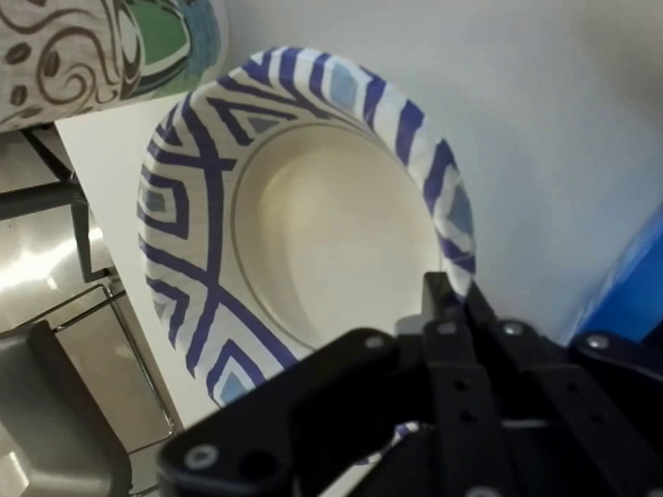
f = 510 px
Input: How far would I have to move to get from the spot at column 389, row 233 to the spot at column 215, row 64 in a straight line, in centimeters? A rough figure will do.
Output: That's roughly 12 centimeters.
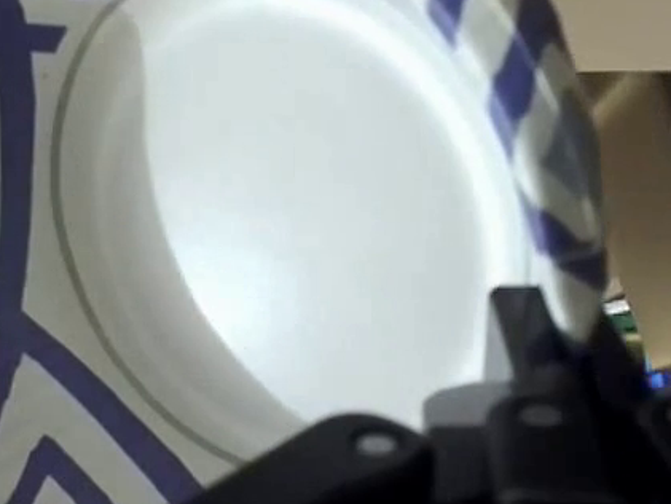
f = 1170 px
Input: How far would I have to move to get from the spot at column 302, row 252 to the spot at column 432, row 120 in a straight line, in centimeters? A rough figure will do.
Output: That's roughly 4 centimeters.
